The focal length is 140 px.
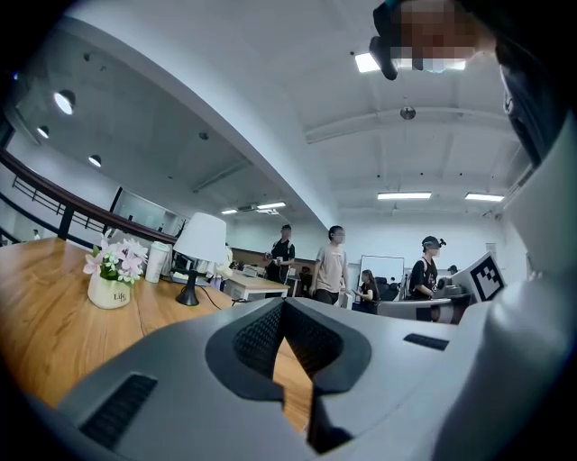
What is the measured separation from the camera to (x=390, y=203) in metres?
3.33

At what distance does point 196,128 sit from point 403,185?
5289 millimetres

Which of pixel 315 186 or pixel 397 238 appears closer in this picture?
pixel 315 186

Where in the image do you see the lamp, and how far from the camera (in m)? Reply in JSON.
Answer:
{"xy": [199, 250], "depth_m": 0.421}

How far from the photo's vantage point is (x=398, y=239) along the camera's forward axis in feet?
10.78

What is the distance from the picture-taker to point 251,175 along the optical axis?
3.81 meters

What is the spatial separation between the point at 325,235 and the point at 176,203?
554.4 centimetres

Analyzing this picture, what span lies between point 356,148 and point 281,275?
2.90 metres

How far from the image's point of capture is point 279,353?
0.29m

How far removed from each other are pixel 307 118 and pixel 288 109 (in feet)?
1.47

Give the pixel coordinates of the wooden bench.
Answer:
[45,311]

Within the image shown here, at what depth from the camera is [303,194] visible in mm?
2261

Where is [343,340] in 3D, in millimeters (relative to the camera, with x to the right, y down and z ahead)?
(26, 48, 47)

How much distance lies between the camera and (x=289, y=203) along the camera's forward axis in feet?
15.39

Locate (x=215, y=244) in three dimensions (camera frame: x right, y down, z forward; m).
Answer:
(-0.259, 0.050, 0.474)

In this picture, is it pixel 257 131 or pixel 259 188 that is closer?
pixel 257 131

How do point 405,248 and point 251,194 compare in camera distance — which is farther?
point 251,194

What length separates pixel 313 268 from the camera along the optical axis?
4.31 meters

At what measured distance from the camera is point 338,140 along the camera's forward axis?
2.30 metres
